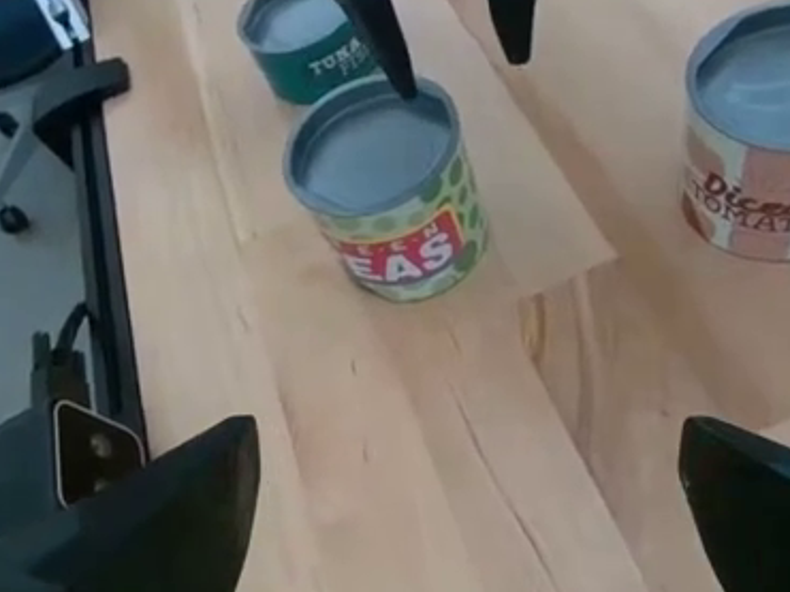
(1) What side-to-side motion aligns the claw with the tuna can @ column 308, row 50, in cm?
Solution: That's 6.0cm to the left.
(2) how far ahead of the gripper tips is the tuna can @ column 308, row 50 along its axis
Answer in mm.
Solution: About 243mm along the axis.
